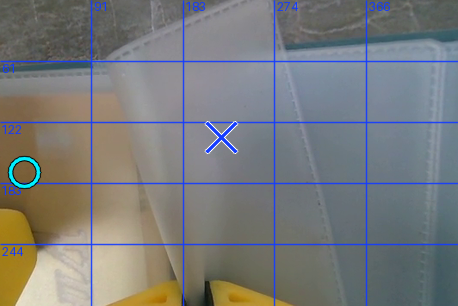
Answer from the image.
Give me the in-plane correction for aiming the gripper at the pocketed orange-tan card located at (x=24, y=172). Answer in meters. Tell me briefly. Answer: Shift 0.052 m left and 0.028 m up.
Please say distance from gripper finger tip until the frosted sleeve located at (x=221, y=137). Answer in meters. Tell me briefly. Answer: roughly 0.045 m
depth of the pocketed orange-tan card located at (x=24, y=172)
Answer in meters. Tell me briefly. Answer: 0.099 m from the camera.
